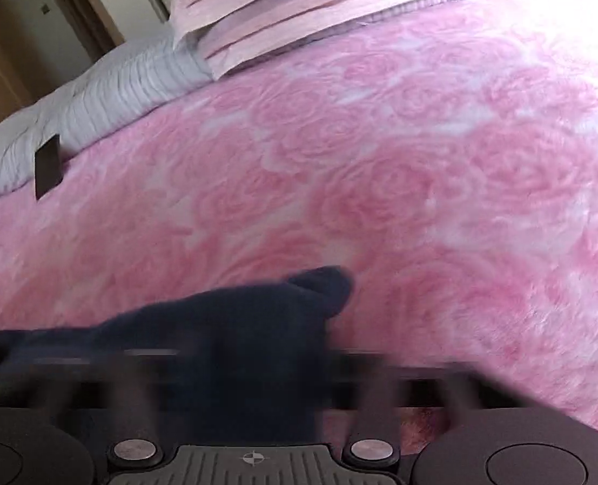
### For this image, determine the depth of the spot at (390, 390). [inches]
3.1 in

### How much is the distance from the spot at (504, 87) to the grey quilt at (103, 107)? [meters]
0.685 m

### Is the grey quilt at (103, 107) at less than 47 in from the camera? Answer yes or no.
yes

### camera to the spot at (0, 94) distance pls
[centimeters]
171.0 cm

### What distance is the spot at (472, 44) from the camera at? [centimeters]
40.2 cm

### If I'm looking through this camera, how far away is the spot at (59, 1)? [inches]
78.9 in

